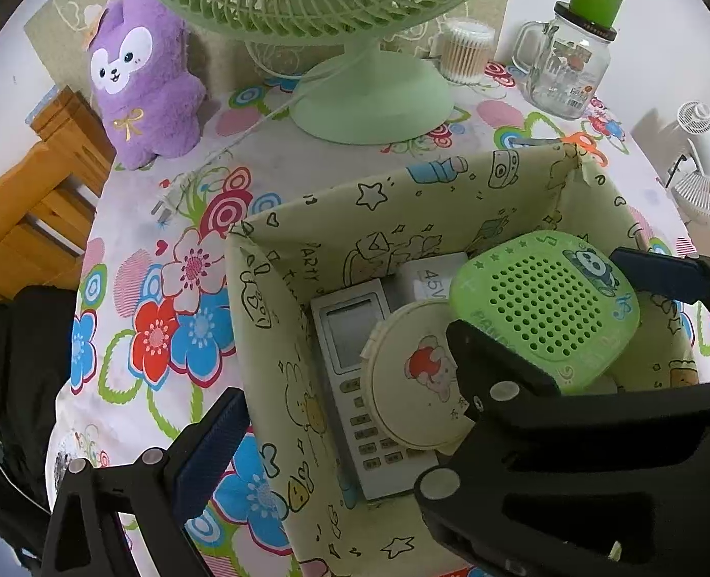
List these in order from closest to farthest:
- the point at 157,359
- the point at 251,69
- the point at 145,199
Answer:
1. the point at 157,359
2. the point at 145,199
3. the point at 251,69

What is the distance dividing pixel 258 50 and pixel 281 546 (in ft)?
1.60

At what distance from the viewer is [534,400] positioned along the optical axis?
5.7 centimetres

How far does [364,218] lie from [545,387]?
0.10 m

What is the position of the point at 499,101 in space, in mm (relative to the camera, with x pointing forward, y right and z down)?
(283, 162, -219)

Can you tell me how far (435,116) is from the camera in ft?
0.87

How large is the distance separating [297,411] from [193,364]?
5.13 inches

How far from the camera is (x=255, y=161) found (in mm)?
270

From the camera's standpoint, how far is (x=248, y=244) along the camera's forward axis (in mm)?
126

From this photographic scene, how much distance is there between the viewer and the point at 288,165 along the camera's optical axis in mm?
263

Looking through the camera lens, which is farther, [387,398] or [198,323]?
[198,323]

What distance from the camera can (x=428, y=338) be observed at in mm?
140

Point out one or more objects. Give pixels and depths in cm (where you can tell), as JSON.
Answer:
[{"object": "round case", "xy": [415, 379], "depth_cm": 13.5}, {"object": "remote", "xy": [355, 386]}, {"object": "adapter", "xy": [430, 277], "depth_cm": 17.4}]

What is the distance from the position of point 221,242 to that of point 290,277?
0.370 feet

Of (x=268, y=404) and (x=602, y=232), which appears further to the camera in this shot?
(x=602, y=232)

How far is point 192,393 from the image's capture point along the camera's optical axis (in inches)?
7.72

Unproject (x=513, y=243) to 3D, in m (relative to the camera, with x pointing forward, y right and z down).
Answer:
(0.130, 0.073, -0.021)

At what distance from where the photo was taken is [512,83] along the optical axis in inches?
11.80
